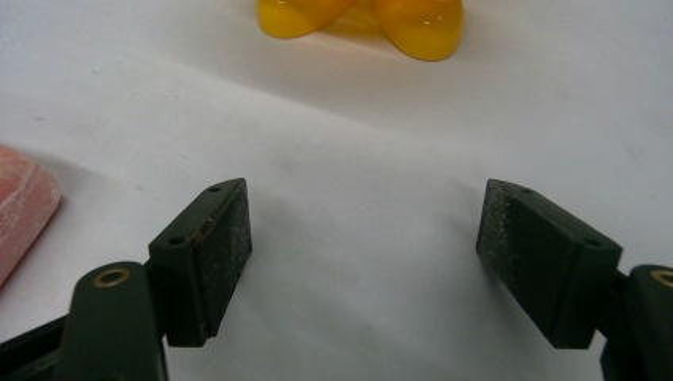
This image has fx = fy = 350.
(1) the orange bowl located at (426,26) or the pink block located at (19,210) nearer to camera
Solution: The pink block.
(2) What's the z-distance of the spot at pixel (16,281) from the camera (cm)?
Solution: Approx. 9.9 centimetres.
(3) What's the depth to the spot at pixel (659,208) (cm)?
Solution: Approx. 11.0 centimetres.
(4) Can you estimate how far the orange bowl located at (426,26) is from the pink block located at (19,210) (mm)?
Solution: Approx. 145 millimetres.
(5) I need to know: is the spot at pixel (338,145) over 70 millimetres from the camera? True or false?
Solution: True.
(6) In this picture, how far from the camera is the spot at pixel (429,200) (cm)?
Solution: Approx. 11.1 centimetres.
